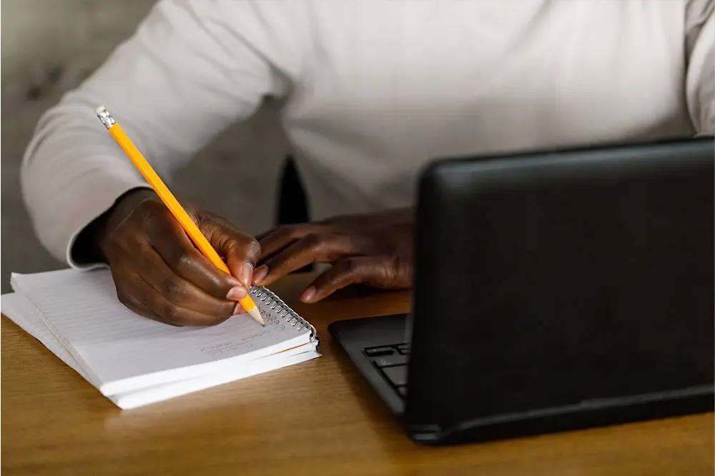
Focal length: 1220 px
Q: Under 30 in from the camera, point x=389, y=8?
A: no
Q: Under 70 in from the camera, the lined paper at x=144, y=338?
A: yes
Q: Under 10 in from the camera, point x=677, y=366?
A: no
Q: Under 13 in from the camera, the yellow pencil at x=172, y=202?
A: no
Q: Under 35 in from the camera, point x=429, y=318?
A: yes
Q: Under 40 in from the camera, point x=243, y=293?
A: yes
